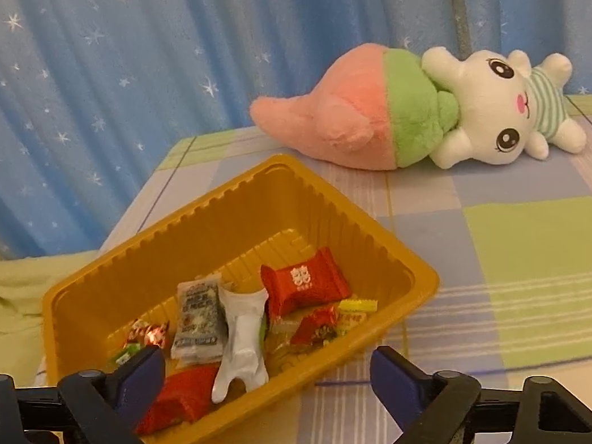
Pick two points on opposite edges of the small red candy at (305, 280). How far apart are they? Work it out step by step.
Physical span ≈ 6.2 cm
Edge pixels: (268, 292), (339, 271)
Span in the image = √((339 − 268)² + (292 − 271)²) = 74 px
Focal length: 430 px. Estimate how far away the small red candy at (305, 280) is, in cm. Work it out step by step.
Depth = focal length × physical span / span in the image = 430 × 6.2 / 74 = 36.0 cm
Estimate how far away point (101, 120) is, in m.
0.75
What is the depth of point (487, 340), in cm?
27.5
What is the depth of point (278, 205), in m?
0.40
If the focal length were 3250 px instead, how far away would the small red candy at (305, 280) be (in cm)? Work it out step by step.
Depth = focal length × physical span / span in the image = 3250 × 6.2 / 74 = 272.3 cm
